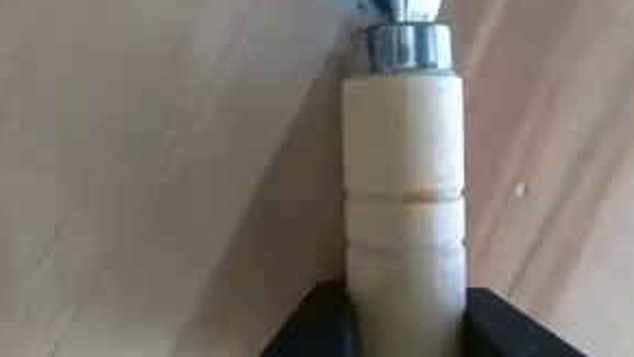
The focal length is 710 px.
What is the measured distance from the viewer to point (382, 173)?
88 millimetres

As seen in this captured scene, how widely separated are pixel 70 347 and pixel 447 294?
1.96 inches

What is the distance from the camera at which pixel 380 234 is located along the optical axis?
0.291ft

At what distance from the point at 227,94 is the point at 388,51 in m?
0.022

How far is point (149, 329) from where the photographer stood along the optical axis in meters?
0.096

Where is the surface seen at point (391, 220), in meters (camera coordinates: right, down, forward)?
(0.009, 0.005, 0.088)

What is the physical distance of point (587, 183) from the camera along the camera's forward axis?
0.105 metres

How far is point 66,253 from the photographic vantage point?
0.305 ft

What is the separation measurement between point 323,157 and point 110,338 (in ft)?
0.123

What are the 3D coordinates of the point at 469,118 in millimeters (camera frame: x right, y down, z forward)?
(22, -9, 101)

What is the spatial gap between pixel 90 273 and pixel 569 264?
0.228 feet

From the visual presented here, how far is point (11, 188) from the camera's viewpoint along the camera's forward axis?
92 mm

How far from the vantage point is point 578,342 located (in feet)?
0.354

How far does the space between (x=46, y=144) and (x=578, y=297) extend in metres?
0.080

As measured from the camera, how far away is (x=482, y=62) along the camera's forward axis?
101mm

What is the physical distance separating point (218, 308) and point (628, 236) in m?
0.063

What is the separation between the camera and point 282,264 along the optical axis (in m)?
0.099

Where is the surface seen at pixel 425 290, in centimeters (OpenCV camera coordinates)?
(1.4, 1.4, 8.8)
